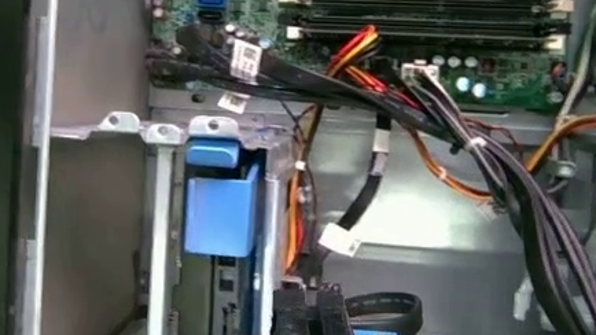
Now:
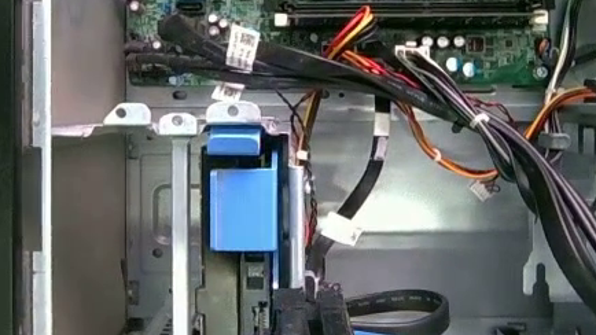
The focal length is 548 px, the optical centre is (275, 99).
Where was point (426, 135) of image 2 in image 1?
[431, 152]
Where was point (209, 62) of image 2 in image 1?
[216, 72]
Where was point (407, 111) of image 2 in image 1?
[409, 129]
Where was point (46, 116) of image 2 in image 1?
[45, 119]
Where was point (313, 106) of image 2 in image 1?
[315, 118]
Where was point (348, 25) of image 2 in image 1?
[349, 43]
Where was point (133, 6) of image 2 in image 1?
[157, 12]
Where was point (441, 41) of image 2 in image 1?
[452, 61]
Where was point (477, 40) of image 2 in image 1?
[490, 61]
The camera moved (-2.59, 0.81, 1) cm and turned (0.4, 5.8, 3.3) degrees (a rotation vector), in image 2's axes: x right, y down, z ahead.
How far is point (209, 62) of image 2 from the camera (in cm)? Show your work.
Same point in image 1: (216, 72)
Lens distortion: small
Corrected for the turn = (216, 72) rotated by (-0.4, -5.8, -3.3) degrees = (158, 81)
Disparity in x = 158 − 209 = -51 px
Pixels from centre = 158 − 275 = -117 px
Depth = (focal length × move right − pixels from centre × move ahead) / disparity = (548 × (-2.59) − (-117) × 1) / (-51) = (-1419.32 − (-117)) / (-51) = -1302.32 / (-51) = 25.5 cm
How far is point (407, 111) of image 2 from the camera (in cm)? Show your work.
Same point in image 1: (409, 129)
Lens distortion: small
Corrected for the turn = (409, 129) rotated by (-0.4, -5.8, -3.3) degrees = (353, 126)
Disparity in x = 353 − 407 = -54 px
Pixels from centre = 353 − 275 = 78 px
Depth = (focal length × move right − pixels from centre × move ahead) / disparity = (548 × (-2.59) − 78 × 1) / (-54) = (-1419.32 − 78) / (-54) = -1497.32 / (-54) = 27.7 cm
